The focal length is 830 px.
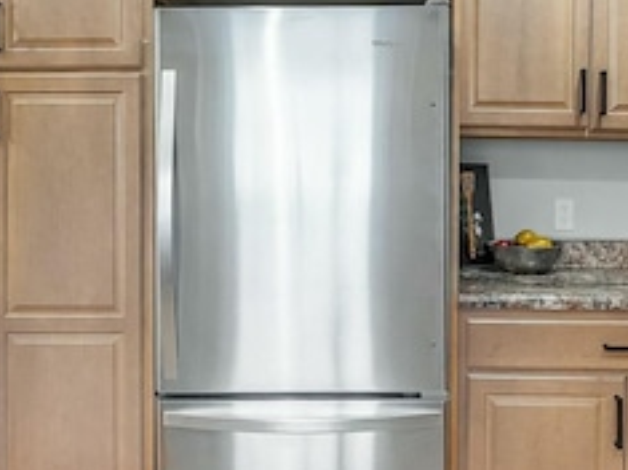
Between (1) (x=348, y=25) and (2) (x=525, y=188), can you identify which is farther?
(2) (x=525, y=188)

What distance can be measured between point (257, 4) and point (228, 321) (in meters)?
0.88

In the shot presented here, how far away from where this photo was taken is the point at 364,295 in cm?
221

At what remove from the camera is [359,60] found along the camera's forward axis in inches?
85.2

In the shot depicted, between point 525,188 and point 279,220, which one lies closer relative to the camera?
point 279,220

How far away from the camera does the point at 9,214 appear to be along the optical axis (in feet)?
8.15

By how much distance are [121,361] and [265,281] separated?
1.85ft

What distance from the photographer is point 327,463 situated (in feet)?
7.34

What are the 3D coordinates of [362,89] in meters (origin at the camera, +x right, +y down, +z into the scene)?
(0.13, -0.39, 2.17)

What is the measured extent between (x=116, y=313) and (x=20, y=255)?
0.33 meters

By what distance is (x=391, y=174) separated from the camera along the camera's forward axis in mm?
2184

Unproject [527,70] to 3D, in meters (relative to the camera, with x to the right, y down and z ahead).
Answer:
(0.69, -0.53, 2.61)

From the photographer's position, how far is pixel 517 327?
7.82 feet

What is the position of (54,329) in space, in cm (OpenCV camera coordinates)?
(-75, 27, 249)

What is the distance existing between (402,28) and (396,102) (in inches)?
7.7

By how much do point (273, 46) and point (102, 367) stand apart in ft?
3.49

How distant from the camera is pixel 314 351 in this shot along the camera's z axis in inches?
87.8

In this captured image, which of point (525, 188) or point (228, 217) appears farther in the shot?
point (525, 188)

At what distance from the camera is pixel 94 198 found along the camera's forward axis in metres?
2.46

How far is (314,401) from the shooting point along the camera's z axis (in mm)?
2238

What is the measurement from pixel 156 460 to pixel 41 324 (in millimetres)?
518
